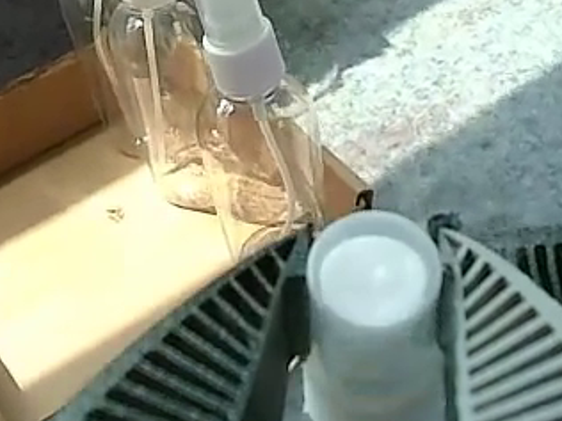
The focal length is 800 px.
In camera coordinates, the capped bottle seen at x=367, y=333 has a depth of 120 millimetres.
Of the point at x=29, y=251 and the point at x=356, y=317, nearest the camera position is the point at x=356, y=317.
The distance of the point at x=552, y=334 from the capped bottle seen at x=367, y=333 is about 28 millimetres.
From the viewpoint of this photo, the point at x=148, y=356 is 105 millimetres away.
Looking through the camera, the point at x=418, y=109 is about 356 millimetres away.
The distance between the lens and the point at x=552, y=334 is 101 millimetres.
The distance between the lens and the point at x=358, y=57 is 381 millimetres.
